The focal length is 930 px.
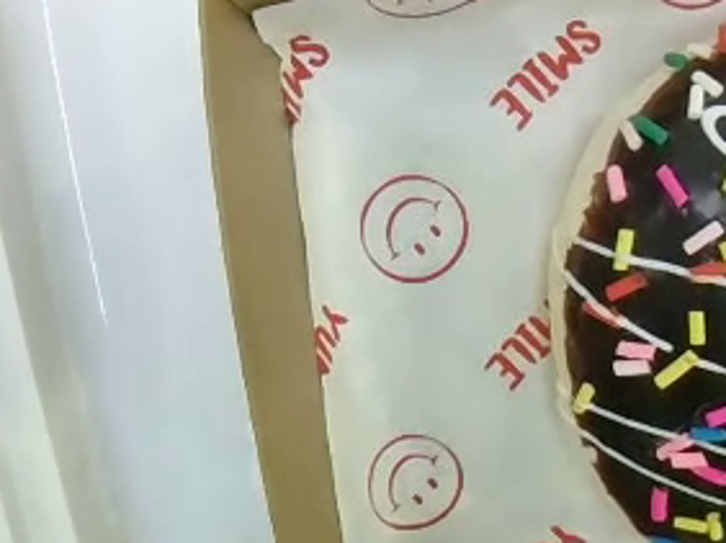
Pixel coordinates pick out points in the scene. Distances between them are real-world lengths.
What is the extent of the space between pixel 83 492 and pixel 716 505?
4.02 inches

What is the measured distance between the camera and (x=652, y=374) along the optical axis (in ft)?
0.40

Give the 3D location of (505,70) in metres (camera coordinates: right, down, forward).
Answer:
(0.023, -0.033, 0.150)

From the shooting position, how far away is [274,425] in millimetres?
134

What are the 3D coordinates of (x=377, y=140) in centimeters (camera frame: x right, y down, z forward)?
(0.2, -2.2, 15.2)

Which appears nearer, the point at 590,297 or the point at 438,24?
the point at 590,297

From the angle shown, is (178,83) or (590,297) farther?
(178,83)

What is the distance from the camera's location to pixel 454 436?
15.9 centimetres

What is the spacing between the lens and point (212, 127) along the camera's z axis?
0.401 feet

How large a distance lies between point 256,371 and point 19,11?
7.1cm

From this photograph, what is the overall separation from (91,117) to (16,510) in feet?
0.22

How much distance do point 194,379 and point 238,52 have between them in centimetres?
5.7

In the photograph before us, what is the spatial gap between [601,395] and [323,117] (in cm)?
6.3

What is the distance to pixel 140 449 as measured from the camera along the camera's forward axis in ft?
0.51

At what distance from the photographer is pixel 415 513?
0.530 ft

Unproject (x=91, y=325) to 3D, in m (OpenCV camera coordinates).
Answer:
(-0.045, 0.008, 0.151)

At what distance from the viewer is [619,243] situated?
4.82 inches

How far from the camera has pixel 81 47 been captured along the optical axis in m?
0.14

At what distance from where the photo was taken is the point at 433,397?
15.8cm

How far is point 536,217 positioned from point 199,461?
72 mm
